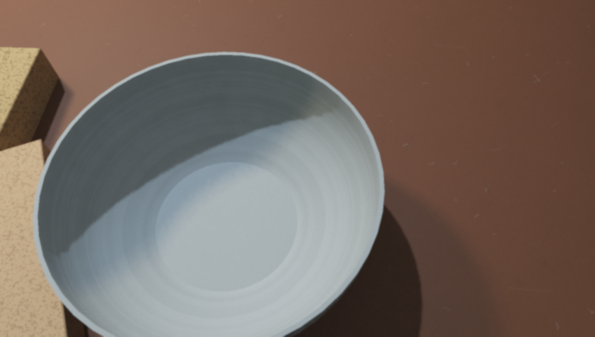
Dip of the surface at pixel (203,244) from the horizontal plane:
0°
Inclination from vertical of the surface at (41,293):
90°
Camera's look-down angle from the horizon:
58°
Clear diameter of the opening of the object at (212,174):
216 millimetres
